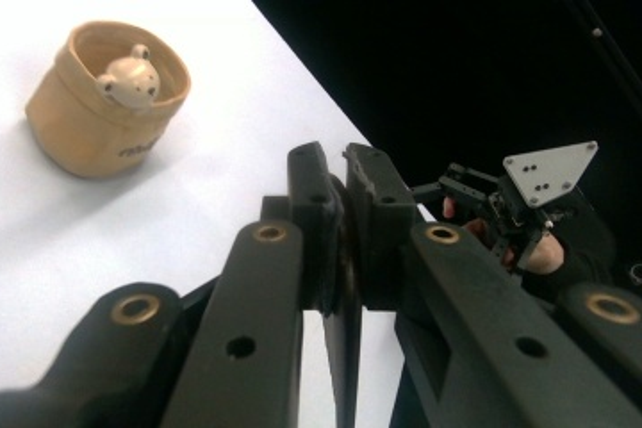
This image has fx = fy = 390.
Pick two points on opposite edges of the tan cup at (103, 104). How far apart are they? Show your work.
True size ≈ 10.7 cm
Edge pixels: (64, 168), (148, 32)
Size in the image = √((148 - 64)² + (168 - 32)²) = 160 px
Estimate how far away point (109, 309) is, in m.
0.062
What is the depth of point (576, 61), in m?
1.027
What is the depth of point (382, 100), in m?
1.235
